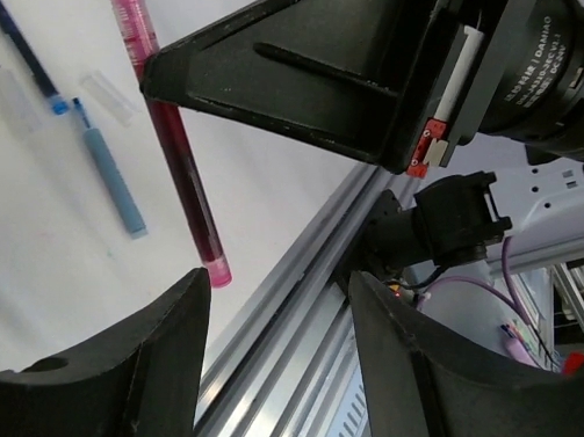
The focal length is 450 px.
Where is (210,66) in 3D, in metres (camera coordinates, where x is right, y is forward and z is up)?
(-0.025, 0.138, 0.046)

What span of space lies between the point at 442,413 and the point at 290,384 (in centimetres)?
32.4

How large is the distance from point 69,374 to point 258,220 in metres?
0.347

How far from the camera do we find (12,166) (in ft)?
0.871

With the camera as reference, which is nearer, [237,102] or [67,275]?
[237,102]

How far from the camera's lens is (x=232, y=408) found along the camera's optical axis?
1.058 ft

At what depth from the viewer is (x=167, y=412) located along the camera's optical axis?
0.093 m

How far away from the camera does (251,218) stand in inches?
16.00

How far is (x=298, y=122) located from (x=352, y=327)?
1.119 ft

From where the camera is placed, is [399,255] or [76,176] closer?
[76,176]

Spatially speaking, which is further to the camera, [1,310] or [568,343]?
[568,343]

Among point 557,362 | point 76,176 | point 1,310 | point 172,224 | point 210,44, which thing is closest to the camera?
point 210,44

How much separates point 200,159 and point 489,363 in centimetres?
33.6

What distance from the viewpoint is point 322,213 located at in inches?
19.46

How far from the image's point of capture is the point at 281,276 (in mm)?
411

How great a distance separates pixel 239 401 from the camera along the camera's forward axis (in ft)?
1.079

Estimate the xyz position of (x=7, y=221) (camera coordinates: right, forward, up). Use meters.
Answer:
(-0.161, 0.254, -0.002)

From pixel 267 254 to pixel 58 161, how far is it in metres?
0.187

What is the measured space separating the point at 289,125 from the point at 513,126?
0.091m

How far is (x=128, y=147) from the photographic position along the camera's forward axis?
1.090 feet

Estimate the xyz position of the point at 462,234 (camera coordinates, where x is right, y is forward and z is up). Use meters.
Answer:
(0.164, 0.434, -0.016)

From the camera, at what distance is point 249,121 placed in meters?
0.148

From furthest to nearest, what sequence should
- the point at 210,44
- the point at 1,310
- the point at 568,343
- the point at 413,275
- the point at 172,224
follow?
1. the point at 568,343
2. the point at 413,275
3. the point at 172,224
4. the point at 1,310
5. the point at 210,44
